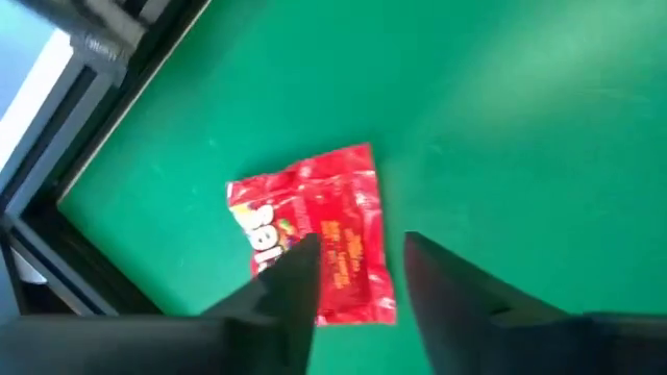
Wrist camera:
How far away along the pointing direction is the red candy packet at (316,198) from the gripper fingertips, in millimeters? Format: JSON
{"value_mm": 30}

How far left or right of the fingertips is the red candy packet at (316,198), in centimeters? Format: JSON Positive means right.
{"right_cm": -1.8}

